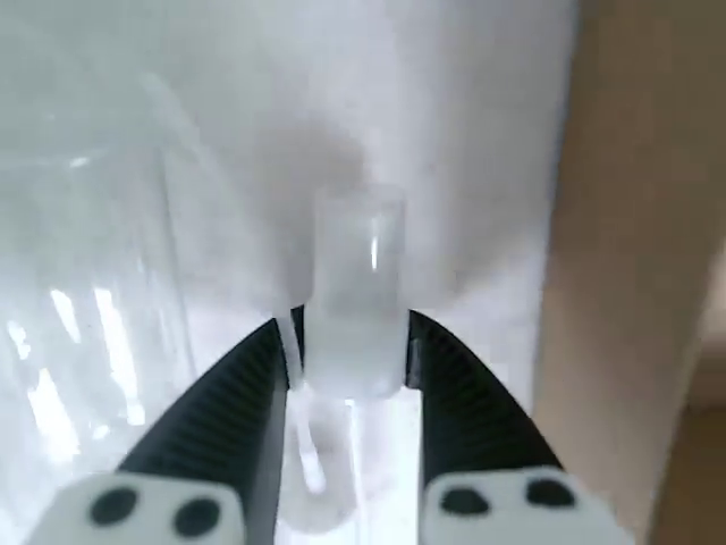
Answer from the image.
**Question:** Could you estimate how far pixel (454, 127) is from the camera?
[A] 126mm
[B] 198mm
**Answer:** A

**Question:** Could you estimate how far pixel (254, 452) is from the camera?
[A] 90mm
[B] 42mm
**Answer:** A

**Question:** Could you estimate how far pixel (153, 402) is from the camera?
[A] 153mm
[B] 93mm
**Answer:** A

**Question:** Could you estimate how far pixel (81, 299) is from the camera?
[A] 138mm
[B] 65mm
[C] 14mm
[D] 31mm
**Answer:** A

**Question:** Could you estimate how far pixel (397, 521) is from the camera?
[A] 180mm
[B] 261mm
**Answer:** A

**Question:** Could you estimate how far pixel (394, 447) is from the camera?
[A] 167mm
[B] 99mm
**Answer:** A

